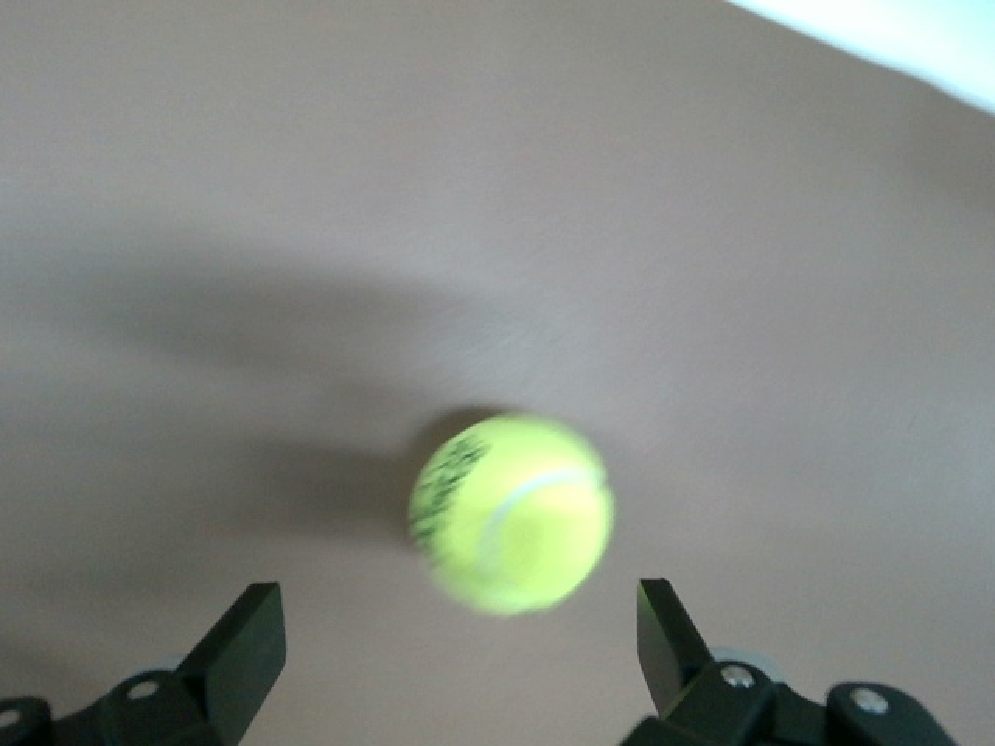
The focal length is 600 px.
Using the camera on my hand, how far up or down is the yellow tennis ball @ (513, 512) from where I point? Give it in cm. Just the number. Positive means up. 1.5
distance left right from fingers to the yellow tennis ball @ (513, 512)? Give it in cm. Just the number. Count right as positive. 1.5
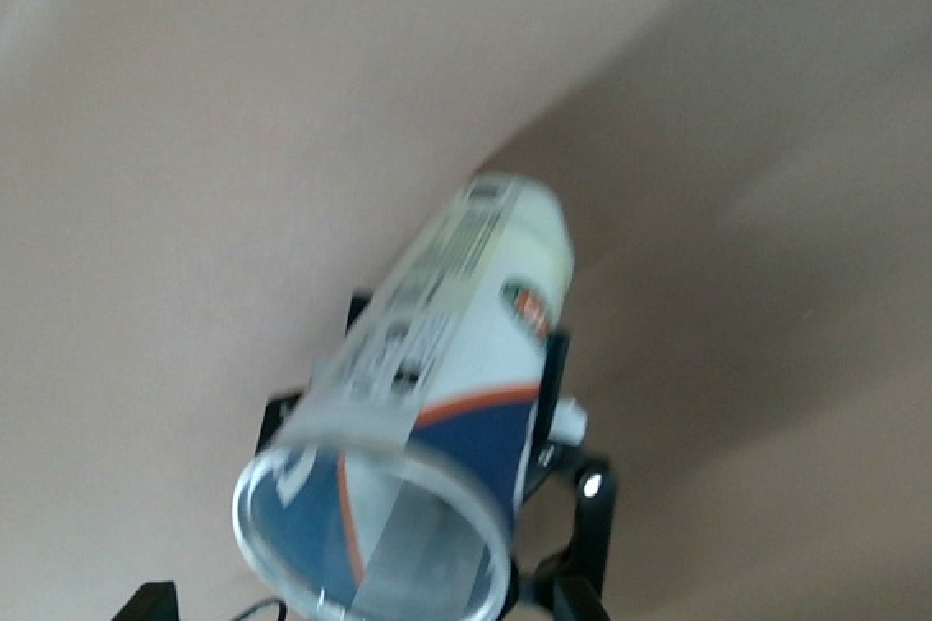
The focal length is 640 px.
Using the camera on my hand, how far up or down is the can @ (378, 503) from where I point? Give it in cm. Just the number. Positive means up. 1.7
distance left right from fingers to the can @ (378, 503)? Give it in cm. Just the number. Use signs: + is right. 0.2
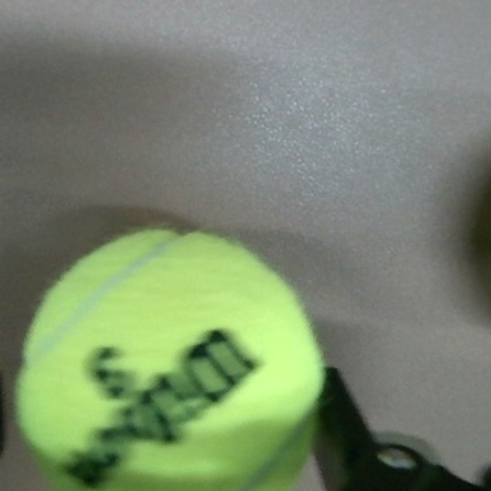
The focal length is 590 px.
Using the camera on my hand, how far up or down is the yellow tennis ball @ (169, 383) from where I point? Give it in cm. Just the number. Positive means up. 2.4
distance left right from fingers to the yellow tennis ball @ (169, 383)? Give it in cm. Just the number. Positive means right. 0.5
